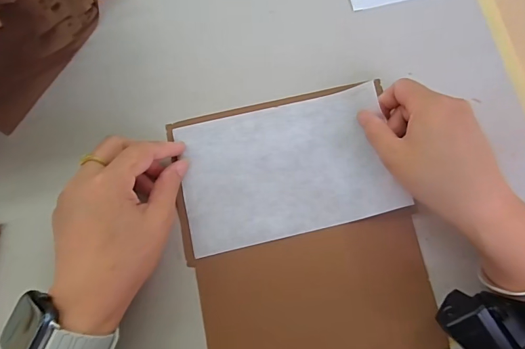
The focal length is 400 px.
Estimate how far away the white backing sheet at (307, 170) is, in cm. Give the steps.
Endpoints: (192, 254), (413, 201)
Actual size ≈ 18.9 cm
Size in pixels = sqrt((413 - 192)^2 + (254 - 201)^2) = 227 px
Depth = focal length * actual size / size in pixels = 400 * 18.9 / 227 = 33.3 cm
